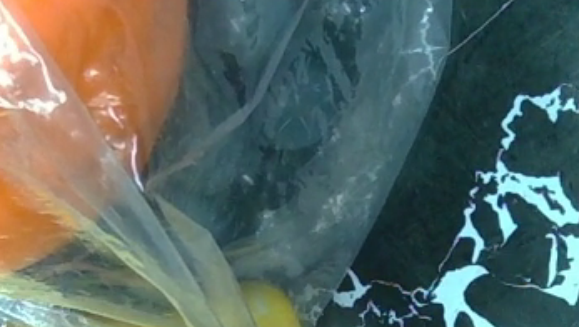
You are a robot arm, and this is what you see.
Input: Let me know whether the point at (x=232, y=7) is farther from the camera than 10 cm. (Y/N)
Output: Y
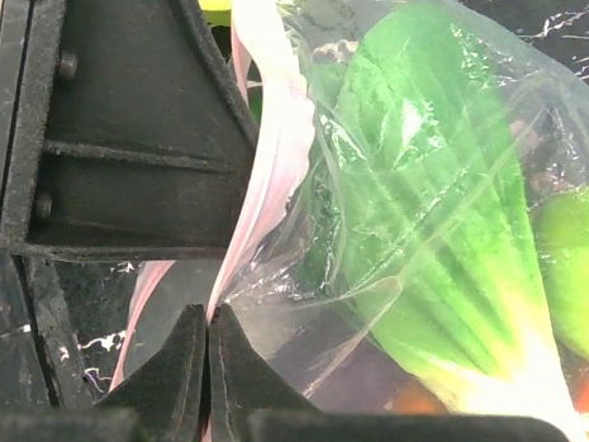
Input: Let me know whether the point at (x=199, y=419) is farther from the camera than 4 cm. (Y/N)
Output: Y
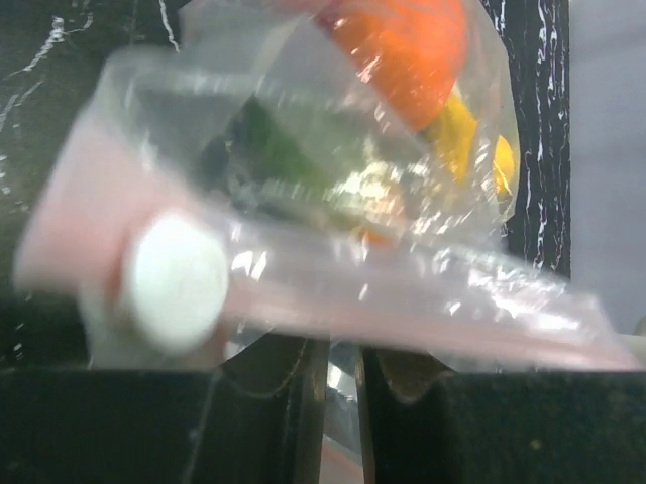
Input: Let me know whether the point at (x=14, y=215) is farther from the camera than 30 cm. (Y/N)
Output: N
